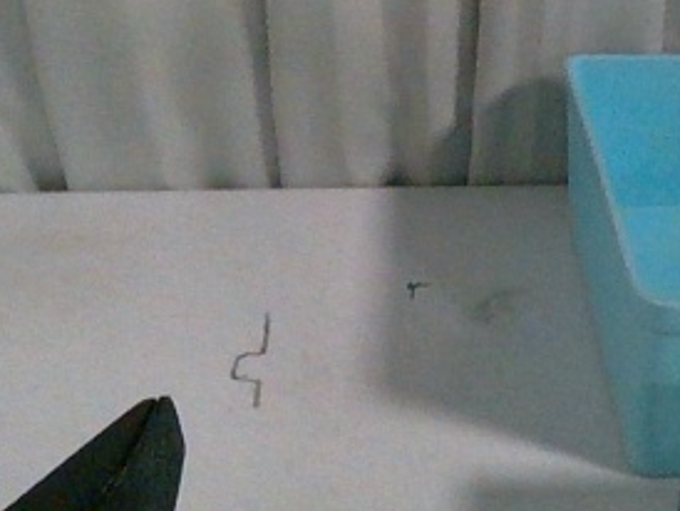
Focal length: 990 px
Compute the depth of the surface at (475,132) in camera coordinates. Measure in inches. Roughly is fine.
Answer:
24 in
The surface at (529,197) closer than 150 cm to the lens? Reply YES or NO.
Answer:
YES
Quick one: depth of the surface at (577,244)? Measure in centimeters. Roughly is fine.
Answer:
55 cm
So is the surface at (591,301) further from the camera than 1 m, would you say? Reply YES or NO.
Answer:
NO
